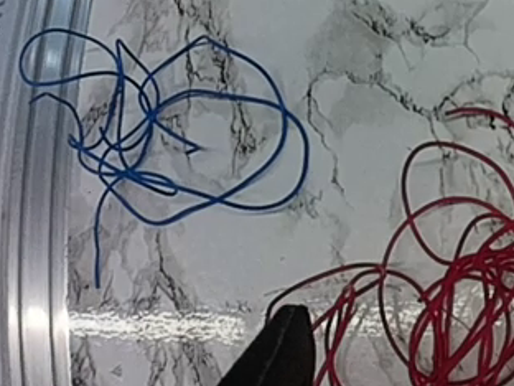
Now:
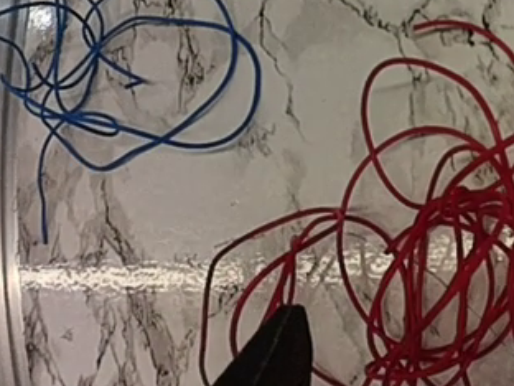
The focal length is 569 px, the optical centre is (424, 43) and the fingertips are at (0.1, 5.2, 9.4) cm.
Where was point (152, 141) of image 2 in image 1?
[207, 200]
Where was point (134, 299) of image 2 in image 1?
[185, 339]
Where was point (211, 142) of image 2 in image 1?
[264, 205]
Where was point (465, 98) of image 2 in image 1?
[487, 173]
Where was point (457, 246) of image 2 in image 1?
[483, 296]
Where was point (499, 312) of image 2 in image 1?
out of view
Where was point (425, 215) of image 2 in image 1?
[454, 270]
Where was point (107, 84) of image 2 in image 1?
[163, 148]
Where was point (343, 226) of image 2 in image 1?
[384, 280]
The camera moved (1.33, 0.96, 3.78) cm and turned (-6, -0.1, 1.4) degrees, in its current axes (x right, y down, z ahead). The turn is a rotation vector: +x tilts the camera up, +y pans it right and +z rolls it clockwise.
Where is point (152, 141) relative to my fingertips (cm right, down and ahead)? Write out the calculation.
Same point in image 1: (207, 200)
Lens distortion: too large to triangulate
Depth by eye ≈ 21.8 cm
Right of the camera ≈ -11.5 cm
Down from the camera ≈ 4.1 cm
From the fingertips = (right, down, depth) - fingertips = (-11.5, 4.1, 21.8) - (0.1, 5.2, 9.4) = (-11.6, -1.1, 12.4) cm
Between the fingers? no
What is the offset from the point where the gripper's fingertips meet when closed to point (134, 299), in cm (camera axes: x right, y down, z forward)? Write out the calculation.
Same point in image 1: (185, 339)
Lens distortion: too large to triangulate
Depth by eye ≈ 19.7 cm
Right of the camera ≈ -12.0 cm
Down from the camera ≈ 10.5 cm
From the fingertips = (right, down, depth) - fingertips = (-12.0, 10.5, 19.7) - (0.1, 5.2, 9.4) = (-12.1, 5.3, 10.3) cm
Between the fingers? no
